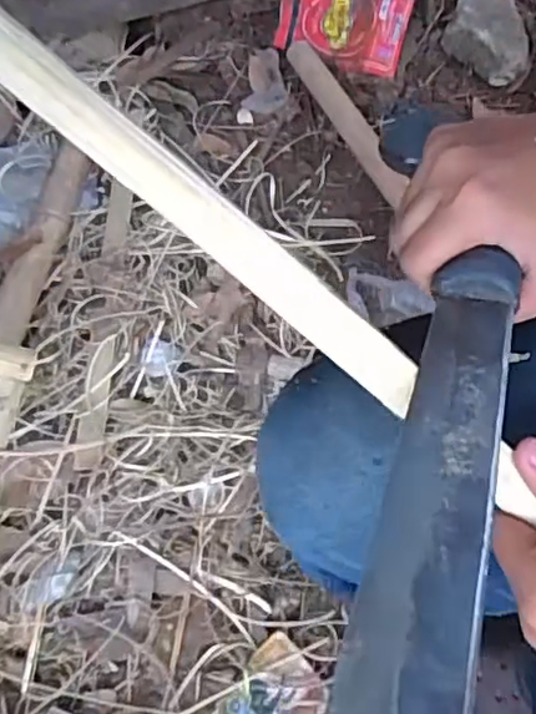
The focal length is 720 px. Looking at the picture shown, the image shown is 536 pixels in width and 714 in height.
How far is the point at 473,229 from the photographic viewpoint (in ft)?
0.977

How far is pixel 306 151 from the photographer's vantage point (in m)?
0.952

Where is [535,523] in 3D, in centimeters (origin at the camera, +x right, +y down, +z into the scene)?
(11.3, 6.8, 30.3)

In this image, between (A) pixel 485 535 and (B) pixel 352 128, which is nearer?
(A) pixel 485 535

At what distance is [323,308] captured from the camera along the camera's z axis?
0.941 feet

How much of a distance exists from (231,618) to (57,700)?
166 mm

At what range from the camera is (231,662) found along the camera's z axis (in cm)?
72.5

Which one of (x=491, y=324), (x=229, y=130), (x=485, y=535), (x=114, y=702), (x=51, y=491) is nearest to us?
(x=485, y=535)

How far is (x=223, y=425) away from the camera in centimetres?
81.2

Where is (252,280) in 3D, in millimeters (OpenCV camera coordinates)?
(-5, -32, 289)

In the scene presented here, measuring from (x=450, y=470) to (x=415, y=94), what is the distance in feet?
2.700

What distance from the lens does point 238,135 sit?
0.976 m

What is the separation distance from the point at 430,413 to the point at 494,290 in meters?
0.065

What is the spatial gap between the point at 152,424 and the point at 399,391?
1.815 feet

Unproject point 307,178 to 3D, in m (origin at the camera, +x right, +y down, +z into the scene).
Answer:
(0.054, -0.240, 0.937)

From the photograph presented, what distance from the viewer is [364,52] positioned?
969 millimetres

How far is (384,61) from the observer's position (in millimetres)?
964

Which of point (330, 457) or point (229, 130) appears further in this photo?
point (229, 130)

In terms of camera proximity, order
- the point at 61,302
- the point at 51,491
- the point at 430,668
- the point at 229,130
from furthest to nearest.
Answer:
the point at 229,130 → the point at 61,302 → the point at 51,491 → the point at 430,668

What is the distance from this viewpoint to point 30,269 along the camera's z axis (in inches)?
34.56

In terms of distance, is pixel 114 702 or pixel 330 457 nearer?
pixel 330 457

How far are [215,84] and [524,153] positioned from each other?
2.607ft

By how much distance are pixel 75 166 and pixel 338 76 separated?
1.276 ft
